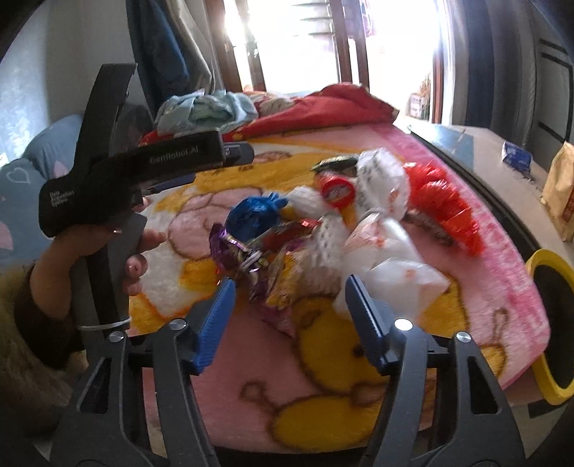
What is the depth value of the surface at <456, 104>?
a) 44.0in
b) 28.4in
a
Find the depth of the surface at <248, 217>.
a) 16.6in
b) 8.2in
b
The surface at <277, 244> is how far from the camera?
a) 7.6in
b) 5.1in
a
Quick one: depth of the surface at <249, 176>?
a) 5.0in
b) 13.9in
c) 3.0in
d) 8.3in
b
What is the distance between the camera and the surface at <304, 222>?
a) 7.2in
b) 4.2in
a
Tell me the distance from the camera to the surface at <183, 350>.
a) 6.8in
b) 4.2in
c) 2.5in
c
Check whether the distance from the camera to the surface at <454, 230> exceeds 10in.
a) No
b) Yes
a
